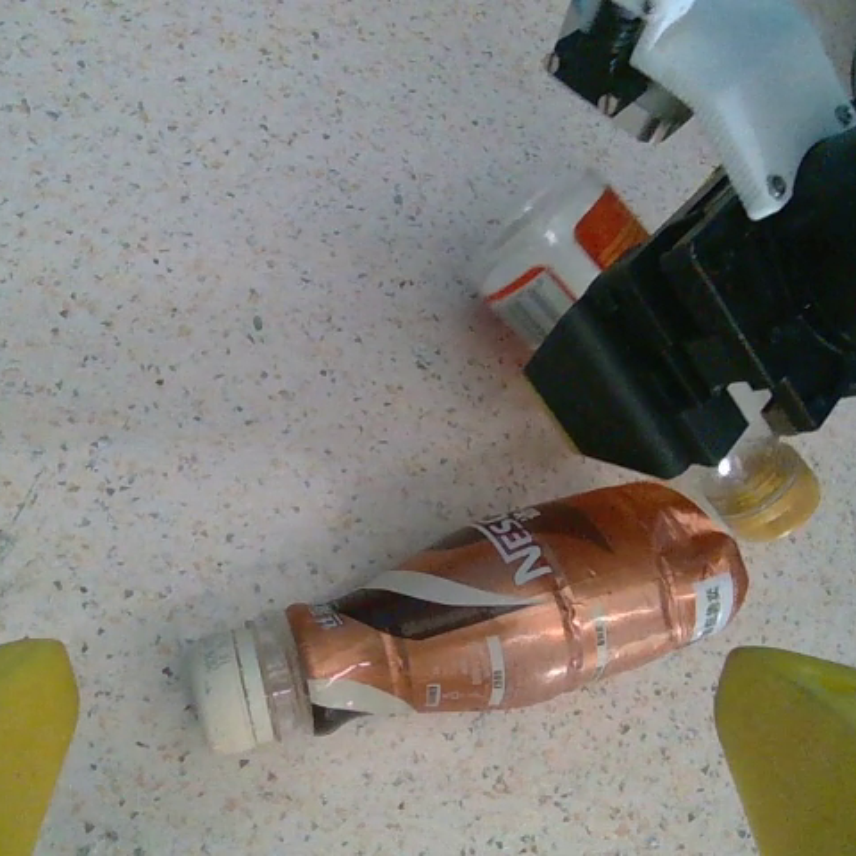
Someone wants to drag the copper-labelled plastic bottle at 526,609 to the small yellowish bottle at 767,491. Do they drag it right or left in the picture?
Answer:
right
Is the copper-labelled plastic bottle at 526,609 narrow enough for a 20 mm grip?
Answer:
no
